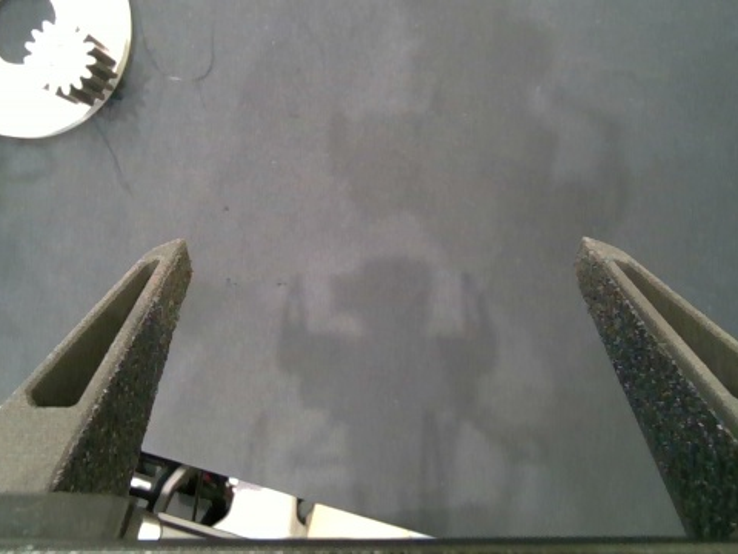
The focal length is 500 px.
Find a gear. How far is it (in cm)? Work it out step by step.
Position in the image: (71, 59)
Opposite edges: (55, 92), (84, 34)
Size in pixels = sqrt((84 - 55)^2 + (92 - 34)^2) = 65 px
True size: about 3.6 cm
Distance = focal length * true size / size in pixels = 500 * 3.6 / 65 = 27.7 cm
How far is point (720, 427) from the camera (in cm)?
7.5
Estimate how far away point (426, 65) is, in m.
0.30
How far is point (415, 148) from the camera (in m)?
0.30
